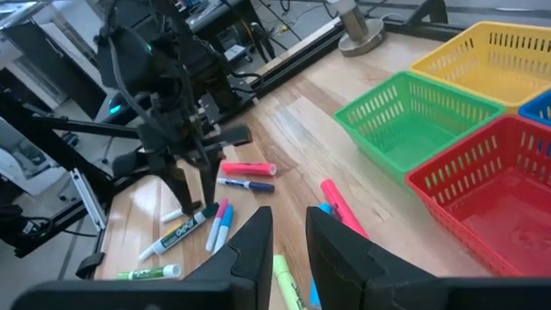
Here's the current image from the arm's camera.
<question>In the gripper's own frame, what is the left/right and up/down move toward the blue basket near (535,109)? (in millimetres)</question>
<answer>I'd say 234 millimeters to the right and 11 millimeters up.</answer>
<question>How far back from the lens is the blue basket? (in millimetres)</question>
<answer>Close to 260 millimeters.</answer>
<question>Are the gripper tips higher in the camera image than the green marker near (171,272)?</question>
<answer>Yes.</answer>
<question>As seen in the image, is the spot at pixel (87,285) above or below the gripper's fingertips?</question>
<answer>The spot at pixel (87,285) appears below the gripper's fingertips in the image.</answer>
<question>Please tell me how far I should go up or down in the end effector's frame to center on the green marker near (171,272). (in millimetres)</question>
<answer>Moving 221 millimeters down aligns it.</answer>
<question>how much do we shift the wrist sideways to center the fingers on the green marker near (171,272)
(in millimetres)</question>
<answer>132 millimeters to the left to line up with the green marker near (171,272).</answer>
